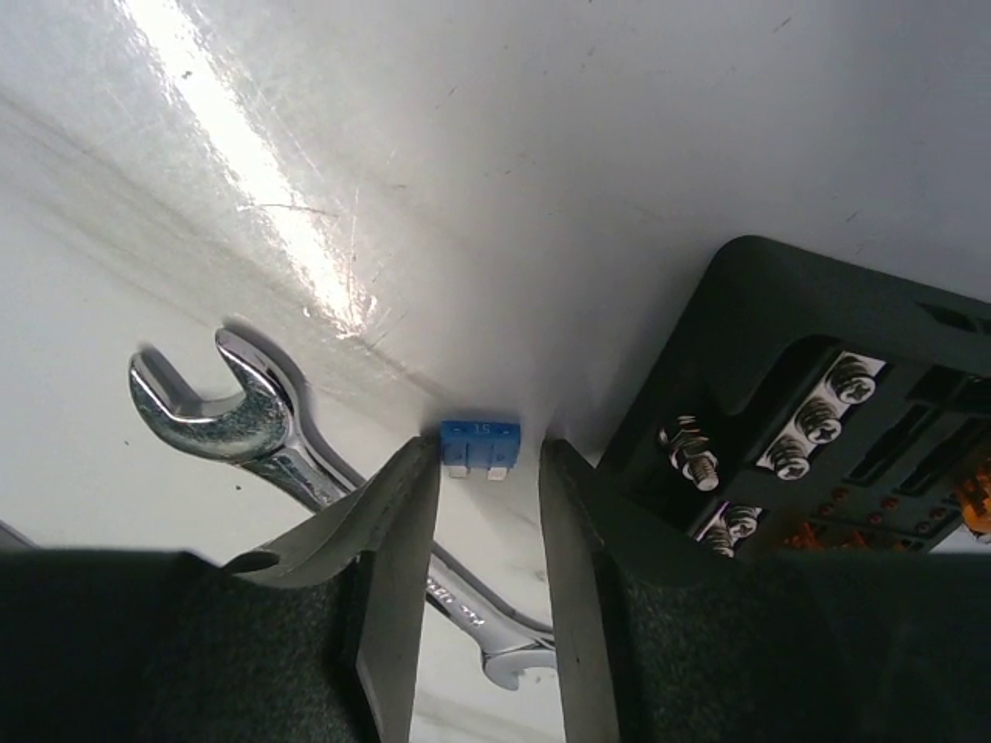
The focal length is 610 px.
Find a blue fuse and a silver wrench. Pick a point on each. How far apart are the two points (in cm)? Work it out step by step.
Blue fuse: pixel (483, 445), depth ≈ 14.4 cm
Silver wrench: pixel (250, 429), depth ≈ 13.9 cm
Offset across the image ≈ 5.4 cm
Depth offset = 14.4 - 13.9 = 0.5 cm
Total distance = √(offset across the image² + depth offset²) = √(5.4² + 0.5²) = 5.4 cm
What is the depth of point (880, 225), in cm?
11.6
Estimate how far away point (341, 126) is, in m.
0.103
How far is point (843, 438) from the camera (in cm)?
11.8
